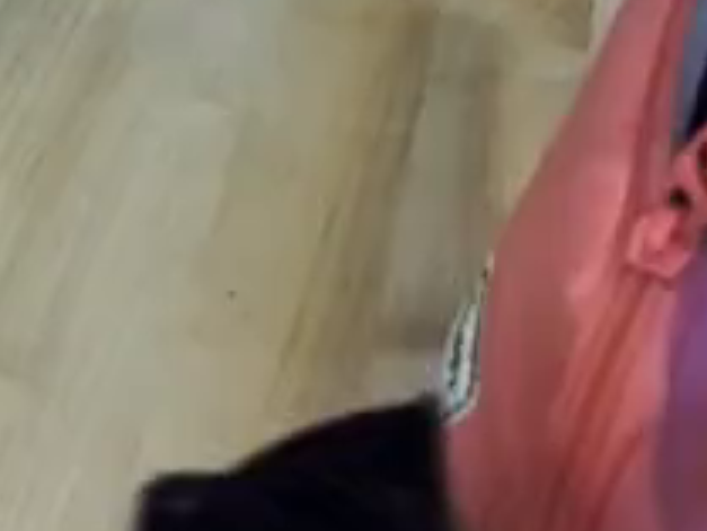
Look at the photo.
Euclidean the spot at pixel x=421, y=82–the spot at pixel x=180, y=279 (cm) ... 9.7
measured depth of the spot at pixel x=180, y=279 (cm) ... 30.1
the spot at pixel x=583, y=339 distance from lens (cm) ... 20.4
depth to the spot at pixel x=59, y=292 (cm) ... 29.5
